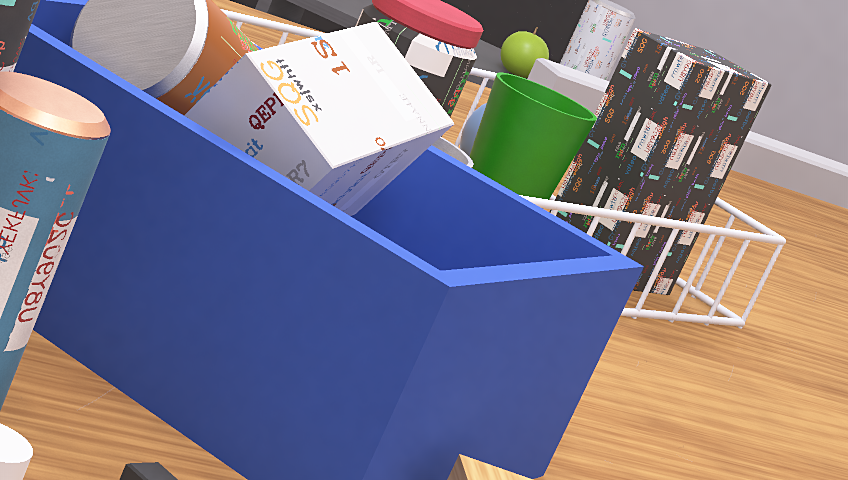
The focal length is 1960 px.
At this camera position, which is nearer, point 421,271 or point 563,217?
point 421,271

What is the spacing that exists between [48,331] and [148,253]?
6.7 centimetres

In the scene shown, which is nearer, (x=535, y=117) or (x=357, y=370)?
(x=357, y=370)

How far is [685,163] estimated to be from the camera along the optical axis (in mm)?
1392

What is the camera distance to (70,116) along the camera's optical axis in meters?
0.732

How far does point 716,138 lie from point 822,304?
0.312 meters

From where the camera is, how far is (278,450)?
2.710 ft

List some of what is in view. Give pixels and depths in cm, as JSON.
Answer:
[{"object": "cup", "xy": [528, 136], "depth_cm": 132.4}]

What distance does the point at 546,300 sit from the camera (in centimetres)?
87.6

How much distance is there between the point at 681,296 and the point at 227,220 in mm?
609

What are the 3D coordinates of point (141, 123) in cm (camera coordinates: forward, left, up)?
(85.6, 12.3, 5.1)

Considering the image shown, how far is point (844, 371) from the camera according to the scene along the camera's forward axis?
4.807ft

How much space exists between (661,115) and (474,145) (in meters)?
0.132

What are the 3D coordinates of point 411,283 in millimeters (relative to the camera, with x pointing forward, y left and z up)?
(792, 5, -18)

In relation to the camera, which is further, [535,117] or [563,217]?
[563,217]

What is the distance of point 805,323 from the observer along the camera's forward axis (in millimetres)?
1561

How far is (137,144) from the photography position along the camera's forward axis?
2.813 feet

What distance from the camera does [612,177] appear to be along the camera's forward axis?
138.5 cm
